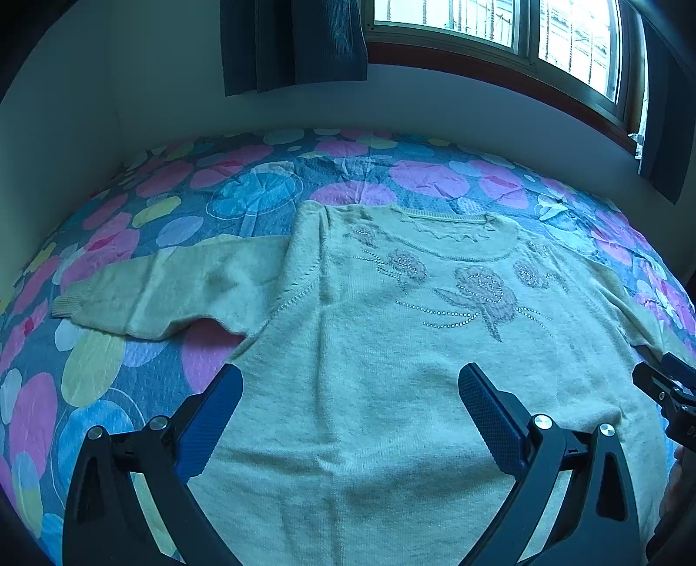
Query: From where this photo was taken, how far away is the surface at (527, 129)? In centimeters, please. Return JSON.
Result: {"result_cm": 55.6}
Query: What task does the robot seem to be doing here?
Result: Folding a sweater
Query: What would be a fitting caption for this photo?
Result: Robot grippers reach over a garment laid out on a colorful spotted bedspread.
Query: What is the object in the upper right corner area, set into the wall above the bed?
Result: It is a window with a reddish-brown sill.
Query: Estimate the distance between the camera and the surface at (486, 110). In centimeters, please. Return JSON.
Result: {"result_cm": 55.2}
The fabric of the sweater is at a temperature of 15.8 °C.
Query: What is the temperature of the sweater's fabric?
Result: 15.8 °C
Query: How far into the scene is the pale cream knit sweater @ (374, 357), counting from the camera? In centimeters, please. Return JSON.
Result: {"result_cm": 20.4}
